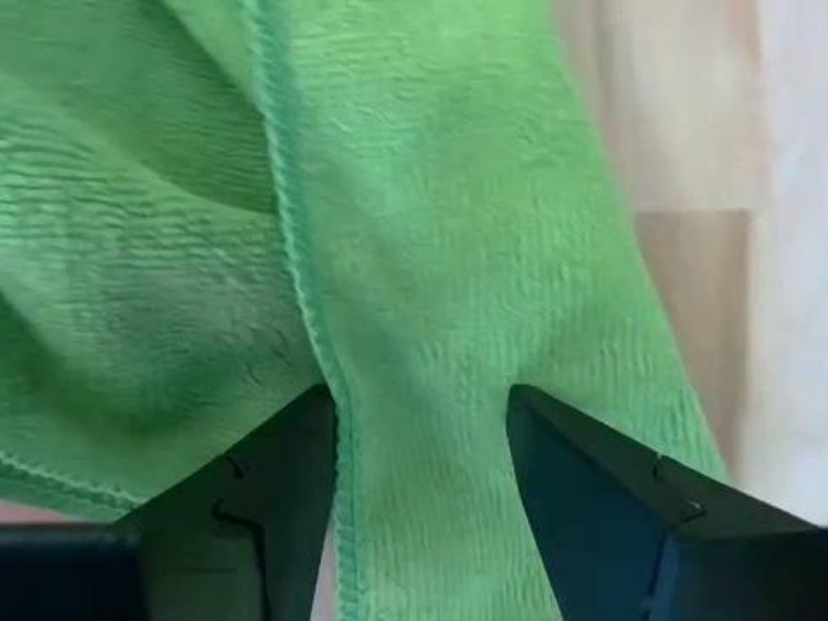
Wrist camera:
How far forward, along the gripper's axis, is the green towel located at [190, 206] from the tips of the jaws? ~0.3 in.
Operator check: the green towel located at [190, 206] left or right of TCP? Left.
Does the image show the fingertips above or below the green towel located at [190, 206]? Below.
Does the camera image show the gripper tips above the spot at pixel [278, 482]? Yes.
